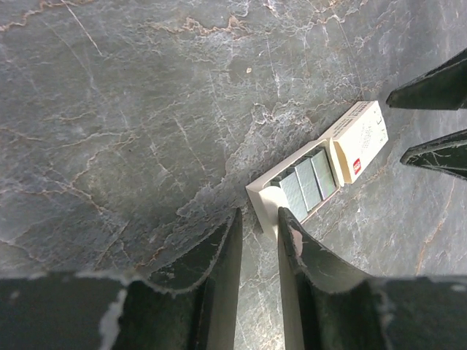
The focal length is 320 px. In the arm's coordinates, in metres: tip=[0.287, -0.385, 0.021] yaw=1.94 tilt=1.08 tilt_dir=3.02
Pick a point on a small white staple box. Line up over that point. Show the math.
Small white staple box: pixel (353, 140)
Where the gripper would land: (258, 215)
Error right in the picture ~ 0.067 m
Error up in the picture ~ 0.040 m
Picture right, in the arm's axes = (cos(yaw), sin(yaw)) = (cos(1.94), sin(1.94)) = (-0.361, 0.933)
Picture up, in the arm's axes = (-sin(yaw), cos(yaw)) = (-0.933, -0.361)
Move = error right * picture right + error up * picture up = 0.067 * (-0.361, 0.933) + 0.040 * (-0.933, -0.361) = (-0.062, 0.048) m
Target = tip + move = (0.287, -0.385) + (-0.062, 0.048) = (0.225, -0.337) m
Distance to move = sqrt((-0.062)**2 + 0.048**2) = 0.078 m
Lined up to begin with (within 0.02 m)? 0.078 >= 0.02, so no
